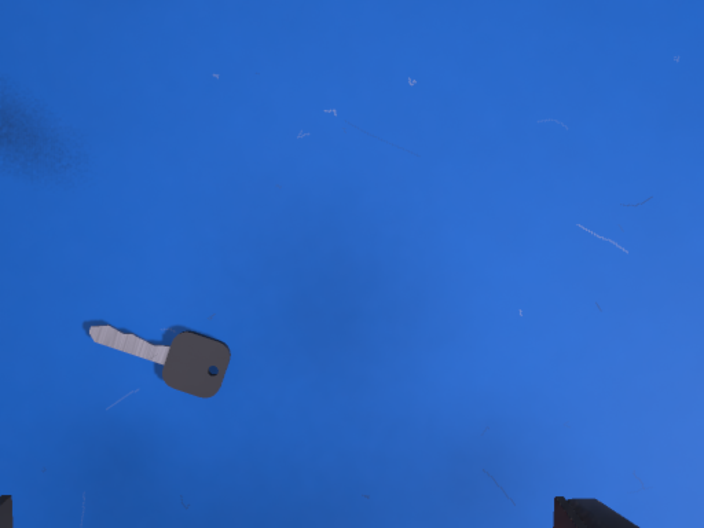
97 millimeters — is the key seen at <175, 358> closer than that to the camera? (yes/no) No
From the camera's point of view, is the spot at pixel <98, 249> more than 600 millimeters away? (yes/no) No
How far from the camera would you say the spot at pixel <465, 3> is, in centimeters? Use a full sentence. From the lens, the spot at pixel <465, 3> is about 22.8 centimeters away.
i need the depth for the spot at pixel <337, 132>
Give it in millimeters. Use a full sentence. The camera is separated from the spot at pixel <337, 132> by 230 millimeters.
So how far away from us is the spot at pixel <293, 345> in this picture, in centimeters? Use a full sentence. The range from the camera to the spot at pixel <293, 345> is 23.6 centimeters.
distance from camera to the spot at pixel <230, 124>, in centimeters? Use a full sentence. In camera coordinates, the spot at pixel <230, 124> has a depth of 22.9 centimeters.
